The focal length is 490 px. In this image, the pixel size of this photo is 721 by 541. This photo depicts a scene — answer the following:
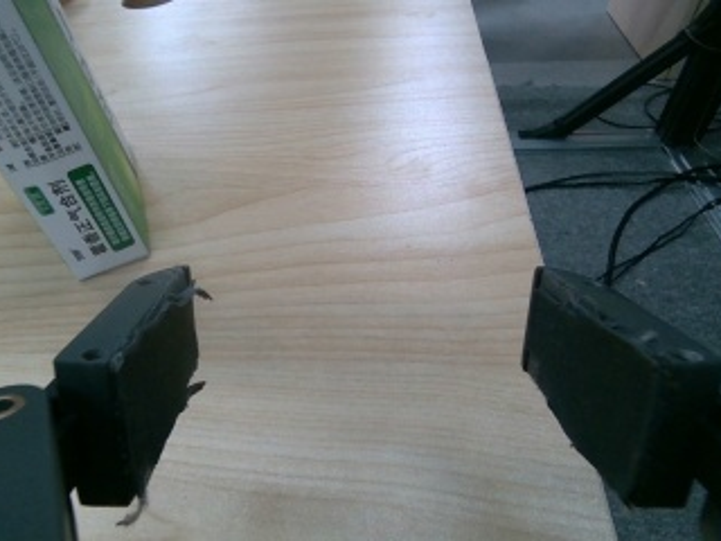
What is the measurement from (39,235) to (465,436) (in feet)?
0.593

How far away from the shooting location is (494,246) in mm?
176

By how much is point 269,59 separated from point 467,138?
5.58 inches

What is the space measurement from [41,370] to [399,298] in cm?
11.6

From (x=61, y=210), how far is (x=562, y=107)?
59.78 inches

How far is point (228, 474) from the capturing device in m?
0.124

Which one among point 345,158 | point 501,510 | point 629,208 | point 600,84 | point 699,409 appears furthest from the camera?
point 600,84

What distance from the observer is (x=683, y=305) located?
952mm

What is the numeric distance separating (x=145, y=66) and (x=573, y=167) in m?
1.159

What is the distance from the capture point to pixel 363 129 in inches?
9.18

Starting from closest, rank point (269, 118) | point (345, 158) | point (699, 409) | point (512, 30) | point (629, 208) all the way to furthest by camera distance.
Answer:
point (699, 409), point (345, 158), point (269, 118), point (629, 208), point (512, 30)

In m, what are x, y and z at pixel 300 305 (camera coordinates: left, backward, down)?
(0.020, -0.161, 0.012)

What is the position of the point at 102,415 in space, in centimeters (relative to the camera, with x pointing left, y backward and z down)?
(3.5, -6.4, 2.0)

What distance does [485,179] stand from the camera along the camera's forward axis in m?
0.203

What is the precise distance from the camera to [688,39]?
3.583 ft

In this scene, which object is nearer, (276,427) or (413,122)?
(276,427)

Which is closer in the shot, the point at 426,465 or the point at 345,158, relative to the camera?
the point at 426,465

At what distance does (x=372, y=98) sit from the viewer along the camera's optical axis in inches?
9.99

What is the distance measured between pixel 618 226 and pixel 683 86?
38.5 cm

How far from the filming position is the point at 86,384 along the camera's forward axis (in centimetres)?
6.3

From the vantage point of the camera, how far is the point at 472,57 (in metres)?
0.279

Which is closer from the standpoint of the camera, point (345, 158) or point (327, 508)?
point (327, 508)

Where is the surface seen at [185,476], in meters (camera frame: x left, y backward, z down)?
(0.045, -0.123, 0.054)
